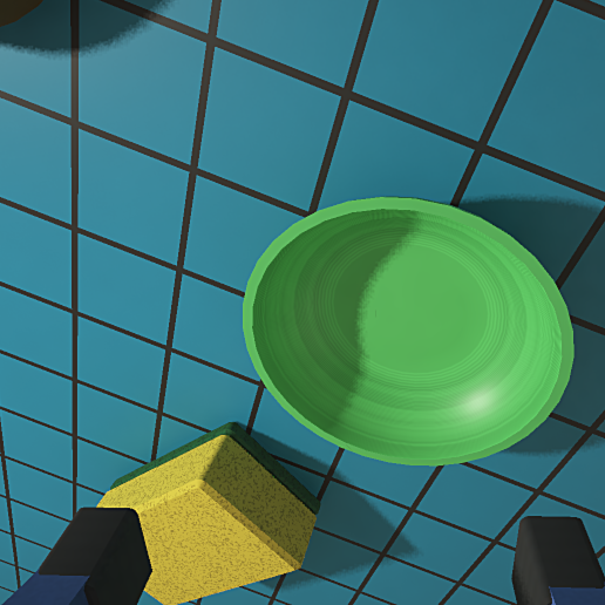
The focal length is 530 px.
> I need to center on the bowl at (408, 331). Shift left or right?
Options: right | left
right
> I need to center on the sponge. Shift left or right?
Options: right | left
left
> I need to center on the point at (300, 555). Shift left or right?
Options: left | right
left
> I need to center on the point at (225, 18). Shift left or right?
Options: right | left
left
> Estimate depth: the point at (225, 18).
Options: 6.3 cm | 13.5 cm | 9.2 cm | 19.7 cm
13.5 cm
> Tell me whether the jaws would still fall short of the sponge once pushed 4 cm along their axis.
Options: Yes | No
Yes
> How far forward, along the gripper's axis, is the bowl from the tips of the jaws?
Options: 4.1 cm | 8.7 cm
8.7 cm
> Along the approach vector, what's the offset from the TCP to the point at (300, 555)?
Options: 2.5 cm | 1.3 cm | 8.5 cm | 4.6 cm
8.5 cm
